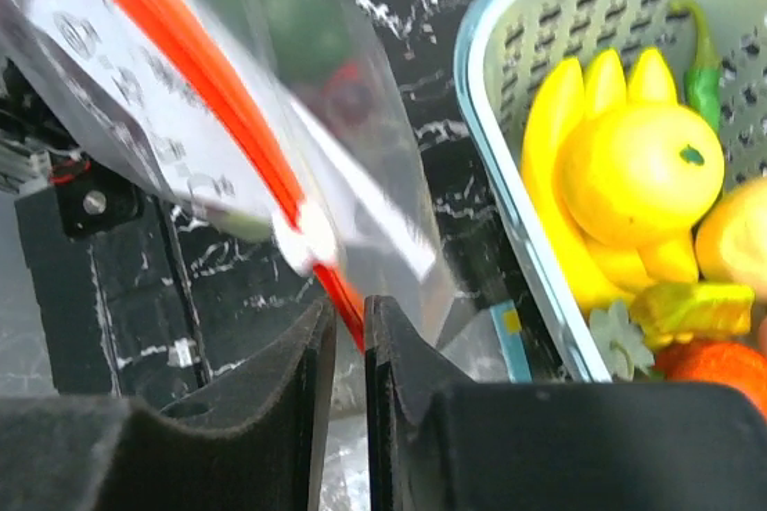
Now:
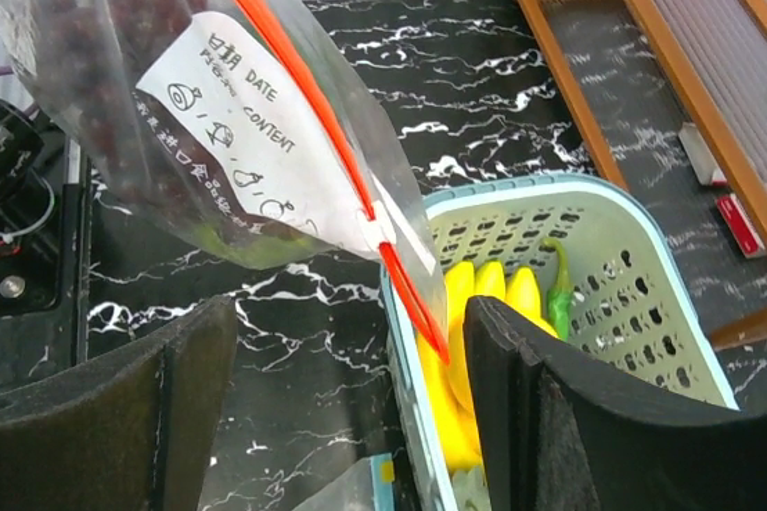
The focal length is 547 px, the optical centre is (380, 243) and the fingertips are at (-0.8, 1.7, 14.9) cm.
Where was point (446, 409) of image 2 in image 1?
[570, 241]
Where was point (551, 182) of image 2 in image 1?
out of view
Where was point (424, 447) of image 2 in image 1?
[546, 290]
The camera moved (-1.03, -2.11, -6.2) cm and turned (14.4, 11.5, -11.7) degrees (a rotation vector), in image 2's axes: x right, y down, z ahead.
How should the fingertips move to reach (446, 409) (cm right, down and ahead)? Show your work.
Same point in image 1: (570, 241)
Lens distortion: small
Corrected for the turn = (570, 241) rotated by (-14.4, -11.5, 11.7) degrees = (441, 405)
Parallax in x = 441 - 446 = -5 px, too small to triangulate
Depth by eye ≈ 37.9 cm
Right of the camera = (x - centre x) × depth / focal length = (446 - 380) × 37.9 / 547 = 4.6 cm
Down from the camera = (y - centre y) × depth / focal length = (409 - 243) × 37.9 / 547 = 11.5 cm
Offset = (right, down, depth) - fingertips = (4.6, 11.5, 37.9) - (-0.8, 1.7, 14.9) = (5.4, 9.8, 23.0) cm
Between the fingers? no
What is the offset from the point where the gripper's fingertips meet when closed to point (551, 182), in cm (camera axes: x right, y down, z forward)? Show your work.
Same point in image 1: out of view, so can't triangulate
Depth by eye ≈ 37.9 cm
Right of the camera = (x - centre x) × depth / focal length = (551 - 380) × 37.9 / 547 = 11.8 cm
Down from the camera = (y - centre y) × depth / focal length = (182 - 243) × 37.9 / 547 = -4.2 cm
Offset = (right, down, depth) - fingertips = (11.8, -4.2, 37.9) - (-0.8, 1.7, 14.9) = (12.6, -5.9, 23.0) cm
Between the fingers? no
